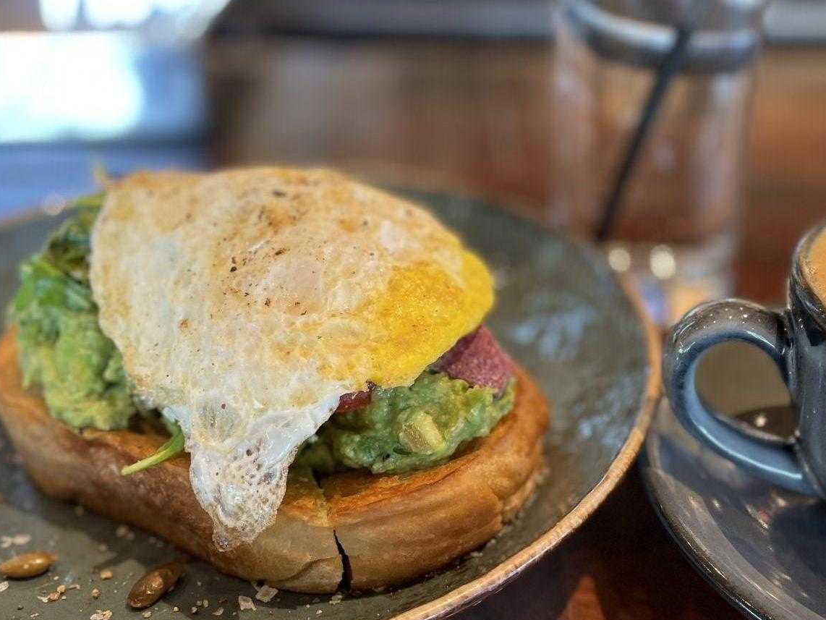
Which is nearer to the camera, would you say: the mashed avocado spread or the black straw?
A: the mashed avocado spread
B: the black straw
A: the mashed avocado spread
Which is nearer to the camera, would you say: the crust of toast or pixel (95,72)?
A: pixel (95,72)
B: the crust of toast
B: the crust of toast
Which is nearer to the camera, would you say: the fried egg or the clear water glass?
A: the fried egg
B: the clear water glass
A: the fried egg
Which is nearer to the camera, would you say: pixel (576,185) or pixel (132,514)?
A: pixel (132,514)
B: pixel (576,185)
A: pixel (132,514)
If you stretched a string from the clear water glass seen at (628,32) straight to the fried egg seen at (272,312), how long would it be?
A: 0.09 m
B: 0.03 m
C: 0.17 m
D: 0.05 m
C: 0.17 m
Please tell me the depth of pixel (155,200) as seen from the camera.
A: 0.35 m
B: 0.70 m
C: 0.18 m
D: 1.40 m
A: 0.35 m
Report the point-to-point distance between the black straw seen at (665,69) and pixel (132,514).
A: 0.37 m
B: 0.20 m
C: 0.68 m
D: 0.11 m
B: 0.20 m
